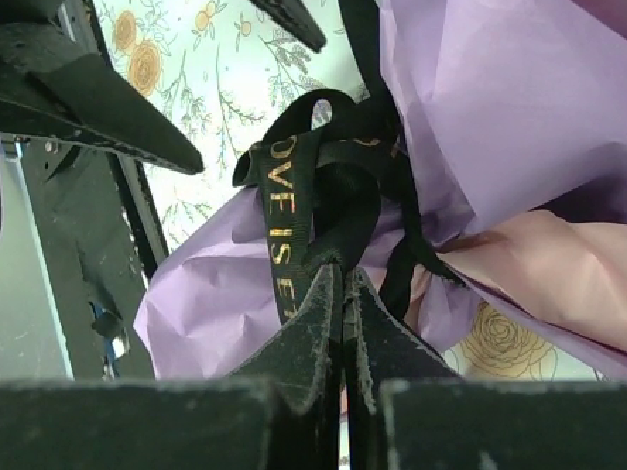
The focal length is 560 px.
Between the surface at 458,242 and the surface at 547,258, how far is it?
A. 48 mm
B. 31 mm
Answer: B
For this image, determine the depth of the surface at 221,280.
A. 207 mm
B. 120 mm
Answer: A
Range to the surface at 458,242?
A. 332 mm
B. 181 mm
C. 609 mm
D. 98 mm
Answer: B
